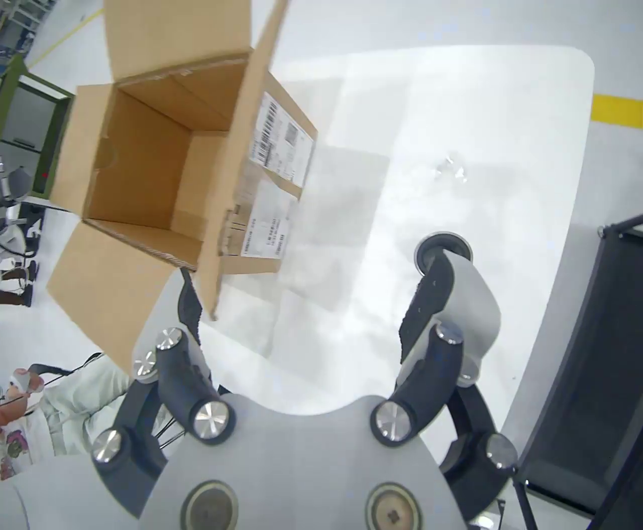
(1) Give me the depth of the spot at [163, 257]. Give it in inches. No need to be exact. Return JSON.
Solution: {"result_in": 11}
(2) Give me the depth of the spot at [60, 415]. Give it in inches. No need to be exact. Return JSON.
Solution: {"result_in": 27}
(3) Give me the depth of the spot at [220, 369]. Give it in inches. No need to be exact. Return JSON.
Solution: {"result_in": 17}
(4) Give me the depth of the spot at [416, 186]. Give it in inches. No need to be exact. Return JSON.
Solution: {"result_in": 12}
(5) Give me the depth of the spot at [289, 220]. Give it in inches. No need to be exact. Return JSON.
Solution: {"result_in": 15}
(6) Give me the depth of the spot at [352, 380]. Give it in inches. No need to be exact. Return JSON.
Solution: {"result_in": 13}
(7) Distance, the spot at [60, 415] to the spot at [289, 220] (inches)? No need to be exact. Return JSON.
Solution: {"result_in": 40}
(8) I'm wondering how far the spot at [416, 186] is from the spot at [197, 406]. Give it in inches. No need to be exact. Return JSON.
Solution: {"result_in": 13}
